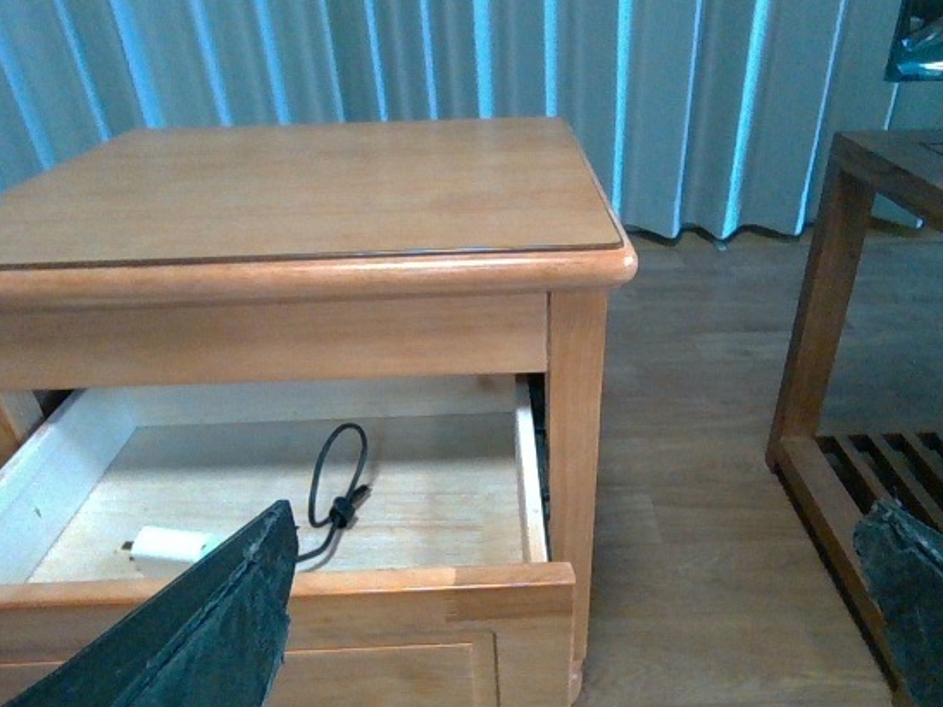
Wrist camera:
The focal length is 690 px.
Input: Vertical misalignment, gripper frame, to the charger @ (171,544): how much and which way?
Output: I'd say 25.0 centimeters down.
